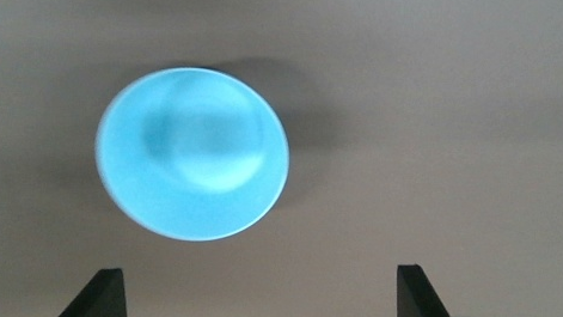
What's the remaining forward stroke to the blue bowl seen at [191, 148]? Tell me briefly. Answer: 7.2 inches ahead.
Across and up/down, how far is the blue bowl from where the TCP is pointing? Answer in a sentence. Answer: Move the gripper 2.4 inches left and 0.3 inches up.
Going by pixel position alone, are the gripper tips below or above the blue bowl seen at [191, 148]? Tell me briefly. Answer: The gripper tips appear below the blue bowl seen at [191, 148] in the camera image.
